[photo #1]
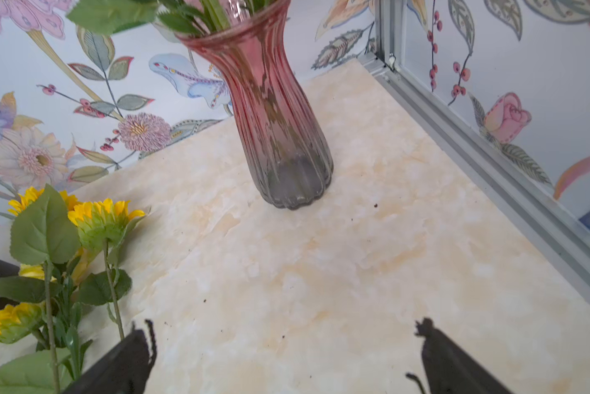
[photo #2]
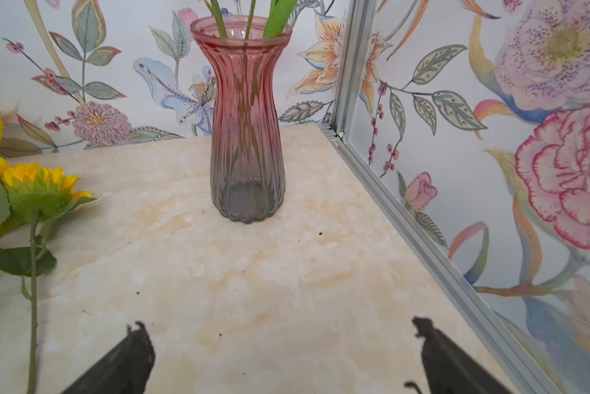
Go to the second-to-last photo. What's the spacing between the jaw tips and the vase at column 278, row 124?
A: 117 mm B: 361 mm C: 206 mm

C

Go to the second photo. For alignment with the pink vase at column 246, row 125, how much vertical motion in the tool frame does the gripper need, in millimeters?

up by 12 mm

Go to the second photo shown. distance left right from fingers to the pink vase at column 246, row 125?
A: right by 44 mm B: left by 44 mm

B

